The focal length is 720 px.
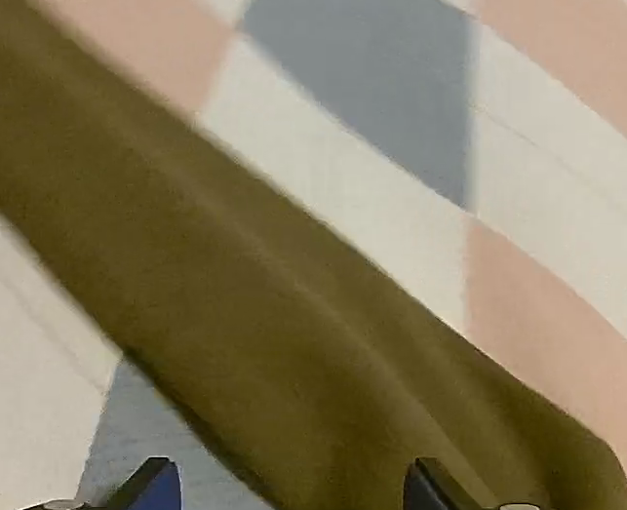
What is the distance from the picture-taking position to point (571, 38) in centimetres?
39.3

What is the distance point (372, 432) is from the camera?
0.183 m

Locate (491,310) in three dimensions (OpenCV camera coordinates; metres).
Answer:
(0.066, 0.020, 0.264)

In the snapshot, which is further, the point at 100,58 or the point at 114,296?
the point at 100,58

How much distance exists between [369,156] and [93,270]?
5.37 inches

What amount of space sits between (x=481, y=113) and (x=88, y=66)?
18.2 centimetres

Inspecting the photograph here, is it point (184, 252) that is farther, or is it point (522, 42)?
point (522, 42)

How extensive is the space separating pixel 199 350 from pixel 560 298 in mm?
158

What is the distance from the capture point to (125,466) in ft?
0.551

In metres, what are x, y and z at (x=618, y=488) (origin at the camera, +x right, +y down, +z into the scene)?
(0.097, 0.072, 0.208)

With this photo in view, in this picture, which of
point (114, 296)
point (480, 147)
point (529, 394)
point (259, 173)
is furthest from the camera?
point (480, 147)

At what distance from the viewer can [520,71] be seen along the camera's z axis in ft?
1.190

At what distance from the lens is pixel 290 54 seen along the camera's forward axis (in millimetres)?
317

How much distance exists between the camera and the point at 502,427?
215 millimetres

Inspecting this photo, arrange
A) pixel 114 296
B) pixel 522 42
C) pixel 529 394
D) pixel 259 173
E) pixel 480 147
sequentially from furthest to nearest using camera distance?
pixel 522 42 → pixel 480 147 → pixel 259 173 → pixel 529 394 → pixel 114 296

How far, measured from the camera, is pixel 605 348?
272 mm

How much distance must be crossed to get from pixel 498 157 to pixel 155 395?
201mm

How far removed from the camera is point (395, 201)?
280 mm

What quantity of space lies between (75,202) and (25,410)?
63mm

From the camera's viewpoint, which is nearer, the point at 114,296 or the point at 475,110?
the point at 114,296

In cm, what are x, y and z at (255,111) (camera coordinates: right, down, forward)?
(-2.2, -5.6, 28.1)

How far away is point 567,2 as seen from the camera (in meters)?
0.413

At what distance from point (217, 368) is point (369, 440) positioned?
4.3 centimetres
